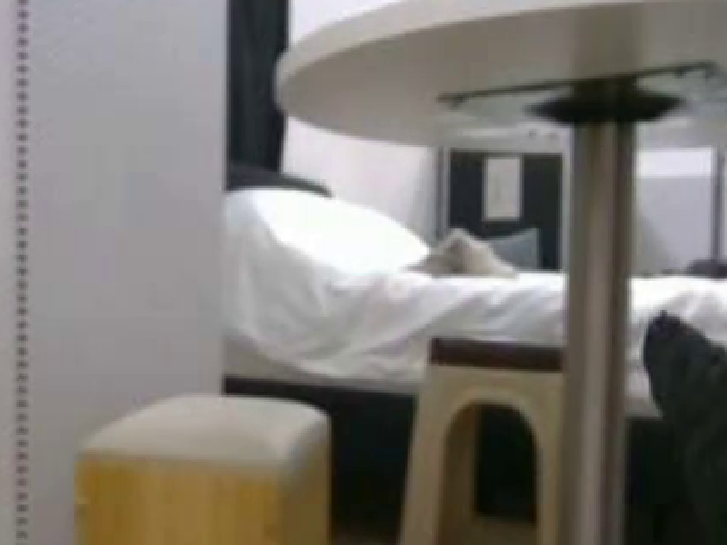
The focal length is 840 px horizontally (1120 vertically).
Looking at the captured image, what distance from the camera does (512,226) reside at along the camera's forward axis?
4612 mm

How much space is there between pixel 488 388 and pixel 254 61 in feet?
4.763

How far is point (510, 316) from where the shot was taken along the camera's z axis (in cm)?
187.1

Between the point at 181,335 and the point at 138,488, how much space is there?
52.2 cm

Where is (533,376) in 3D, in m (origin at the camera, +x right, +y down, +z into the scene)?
(0.289, 0.139, 1.508)

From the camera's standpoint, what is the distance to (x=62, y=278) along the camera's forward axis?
111.4cm

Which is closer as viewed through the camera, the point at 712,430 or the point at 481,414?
the point at 712,430

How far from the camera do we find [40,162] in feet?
3.501

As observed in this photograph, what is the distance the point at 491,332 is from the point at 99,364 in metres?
0.962

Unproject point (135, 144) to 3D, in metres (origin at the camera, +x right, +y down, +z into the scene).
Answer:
(-0.347, -0.146, 1.248)

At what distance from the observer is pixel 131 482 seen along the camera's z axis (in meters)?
0.873

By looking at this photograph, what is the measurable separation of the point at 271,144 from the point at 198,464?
6.544 ft

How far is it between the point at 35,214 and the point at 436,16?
0.595 metres

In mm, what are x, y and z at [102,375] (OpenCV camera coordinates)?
(-386, 113, 1196)

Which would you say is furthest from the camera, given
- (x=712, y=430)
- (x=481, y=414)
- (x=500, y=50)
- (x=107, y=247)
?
(x=481, y=414)

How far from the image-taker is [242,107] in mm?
2633

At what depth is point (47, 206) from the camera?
3.556 ft

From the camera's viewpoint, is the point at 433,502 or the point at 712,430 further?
the point at 433,502

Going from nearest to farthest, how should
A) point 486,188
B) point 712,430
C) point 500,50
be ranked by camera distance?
point 712,430, point 500,50, point 486,188

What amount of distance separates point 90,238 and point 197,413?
28.5 cm

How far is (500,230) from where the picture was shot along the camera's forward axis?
15.155 ft

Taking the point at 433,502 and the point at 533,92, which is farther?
the point at 433,502

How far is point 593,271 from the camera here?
0.989 meters
